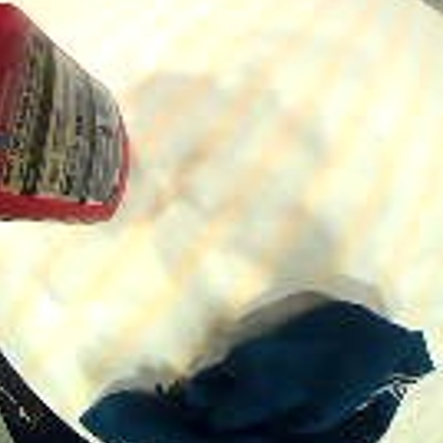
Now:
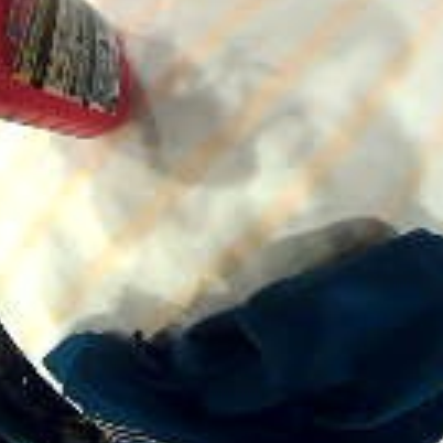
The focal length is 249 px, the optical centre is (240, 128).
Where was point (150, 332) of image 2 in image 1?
[167, 384]
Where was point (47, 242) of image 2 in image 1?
[77, 331]
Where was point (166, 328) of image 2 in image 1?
[178, 380]
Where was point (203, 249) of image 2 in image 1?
[194, 326]
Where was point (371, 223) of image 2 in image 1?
[311, 294]
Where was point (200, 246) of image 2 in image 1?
[192, 324]
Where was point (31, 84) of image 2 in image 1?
moved
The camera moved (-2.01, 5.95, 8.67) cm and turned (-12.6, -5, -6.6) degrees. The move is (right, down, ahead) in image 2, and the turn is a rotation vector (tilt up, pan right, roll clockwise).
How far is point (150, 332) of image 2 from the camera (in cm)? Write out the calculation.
In image 1: (167, 384)
Lens distortion: too large to triangulate
Estimated depth ≈ 15.5 cm
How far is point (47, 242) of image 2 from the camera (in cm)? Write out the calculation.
In image 1: (77, 331)
Lens distortion: too large to triangulate
Estimated depth ≈ 17.1 cm
